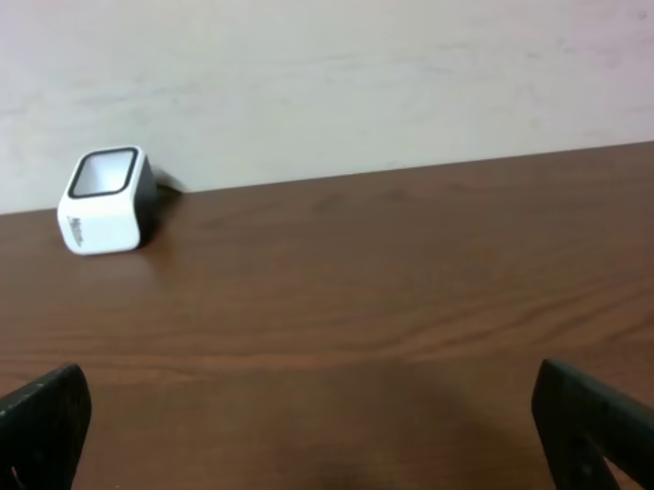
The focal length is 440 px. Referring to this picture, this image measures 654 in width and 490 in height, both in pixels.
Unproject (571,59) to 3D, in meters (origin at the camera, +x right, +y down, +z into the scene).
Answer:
(0.289, -0.221, 0.534)

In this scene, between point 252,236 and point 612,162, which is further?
point 612,162

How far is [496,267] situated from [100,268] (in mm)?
397

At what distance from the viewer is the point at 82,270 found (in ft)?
1.51

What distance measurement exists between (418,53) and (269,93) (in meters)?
0.18

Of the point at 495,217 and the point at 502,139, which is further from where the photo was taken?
the point at 502,139

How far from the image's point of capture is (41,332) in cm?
37.8

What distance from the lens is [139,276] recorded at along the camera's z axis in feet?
1.44

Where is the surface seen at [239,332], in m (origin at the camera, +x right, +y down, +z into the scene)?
(-0.072, 0.071, 0.355)

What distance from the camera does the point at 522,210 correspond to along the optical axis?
0.47 m

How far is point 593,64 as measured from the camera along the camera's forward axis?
0.54m

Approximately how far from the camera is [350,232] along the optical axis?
47.4 centimetres

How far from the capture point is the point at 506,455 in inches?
9.78

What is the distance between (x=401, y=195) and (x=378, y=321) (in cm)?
22.5

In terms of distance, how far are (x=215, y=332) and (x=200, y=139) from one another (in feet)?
1.01

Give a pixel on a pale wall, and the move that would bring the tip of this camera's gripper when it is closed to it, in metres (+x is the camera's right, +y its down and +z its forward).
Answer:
(309,82), offset (-0.016, -0.233, 0.442)

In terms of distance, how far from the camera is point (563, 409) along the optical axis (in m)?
0.09

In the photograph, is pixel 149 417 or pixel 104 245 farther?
pixel 104 245
